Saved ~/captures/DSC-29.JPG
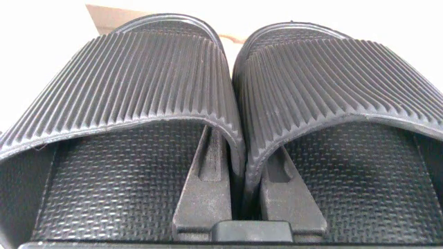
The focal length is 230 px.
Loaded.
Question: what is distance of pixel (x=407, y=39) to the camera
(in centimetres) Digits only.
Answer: 45.7

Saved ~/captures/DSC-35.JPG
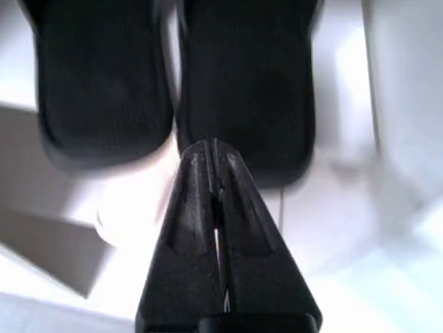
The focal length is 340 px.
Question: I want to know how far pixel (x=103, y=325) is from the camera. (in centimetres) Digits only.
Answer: 64.5

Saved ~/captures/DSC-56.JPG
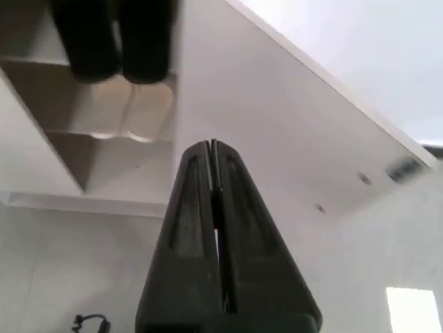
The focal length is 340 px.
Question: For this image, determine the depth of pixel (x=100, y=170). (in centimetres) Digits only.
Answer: 90.2

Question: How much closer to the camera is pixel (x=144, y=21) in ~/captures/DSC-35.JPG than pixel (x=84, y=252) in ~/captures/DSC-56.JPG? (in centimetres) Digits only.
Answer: 70.3

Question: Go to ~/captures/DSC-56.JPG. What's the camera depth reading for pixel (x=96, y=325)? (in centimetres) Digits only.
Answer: 89.7

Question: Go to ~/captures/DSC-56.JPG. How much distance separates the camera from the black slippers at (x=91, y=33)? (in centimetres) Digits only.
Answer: 50.6

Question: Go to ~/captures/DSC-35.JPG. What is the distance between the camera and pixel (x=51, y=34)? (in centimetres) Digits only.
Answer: 23.4

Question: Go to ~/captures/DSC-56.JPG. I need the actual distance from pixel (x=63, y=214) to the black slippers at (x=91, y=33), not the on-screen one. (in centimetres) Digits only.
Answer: 64.8

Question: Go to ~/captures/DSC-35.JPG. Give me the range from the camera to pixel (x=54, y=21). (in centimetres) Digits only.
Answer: 23.7

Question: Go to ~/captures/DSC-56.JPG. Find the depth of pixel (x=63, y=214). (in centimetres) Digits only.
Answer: 97.2

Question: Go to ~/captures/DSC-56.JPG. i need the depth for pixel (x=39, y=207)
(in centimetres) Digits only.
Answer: 97.1

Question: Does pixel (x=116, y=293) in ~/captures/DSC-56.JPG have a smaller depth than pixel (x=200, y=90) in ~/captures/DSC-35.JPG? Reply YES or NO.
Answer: NO

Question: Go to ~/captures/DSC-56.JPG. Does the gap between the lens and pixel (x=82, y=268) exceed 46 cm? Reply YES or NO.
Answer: YES

